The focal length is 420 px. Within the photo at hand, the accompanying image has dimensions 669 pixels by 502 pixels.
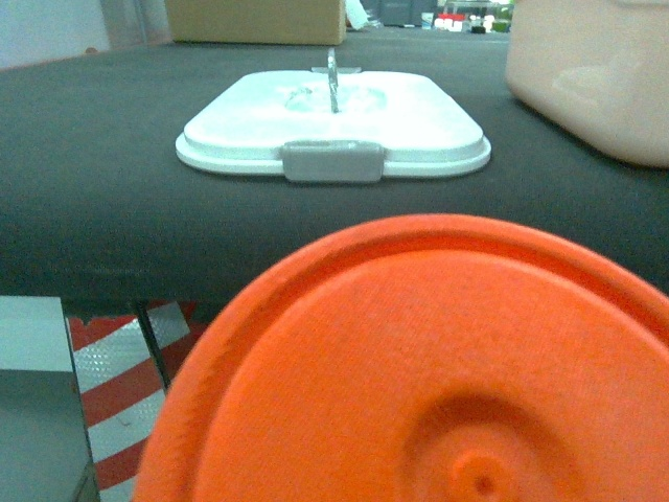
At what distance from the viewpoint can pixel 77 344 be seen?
0.63m

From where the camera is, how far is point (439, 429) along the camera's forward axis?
64 millimetres

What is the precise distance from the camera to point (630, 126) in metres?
0.28

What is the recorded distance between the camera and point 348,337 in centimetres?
6.9

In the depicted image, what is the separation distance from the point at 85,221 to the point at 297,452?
0.26m

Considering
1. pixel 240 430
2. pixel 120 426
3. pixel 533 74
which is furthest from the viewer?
pixel 120 426

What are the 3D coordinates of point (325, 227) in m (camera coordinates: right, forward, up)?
(-0.010, 0.258, 0.021)

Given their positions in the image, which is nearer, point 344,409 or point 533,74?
point 344,409

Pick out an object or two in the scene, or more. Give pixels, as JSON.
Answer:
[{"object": "lid", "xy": [332, 131]}]

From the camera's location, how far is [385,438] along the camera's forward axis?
0.209 ft

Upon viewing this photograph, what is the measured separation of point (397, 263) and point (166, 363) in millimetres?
692

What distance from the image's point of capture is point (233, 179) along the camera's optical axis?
11.17 inches

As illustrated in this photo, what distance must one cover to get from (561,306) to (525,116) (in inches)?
16.85

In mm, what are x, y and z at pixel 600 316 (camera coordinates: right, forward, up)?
(42, 69, -9)

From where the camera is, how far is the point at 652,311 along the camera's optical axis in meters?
0.07

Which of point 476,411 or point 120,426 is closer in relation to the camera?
point 476,411

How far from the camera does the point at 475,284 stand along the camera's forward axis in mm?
72
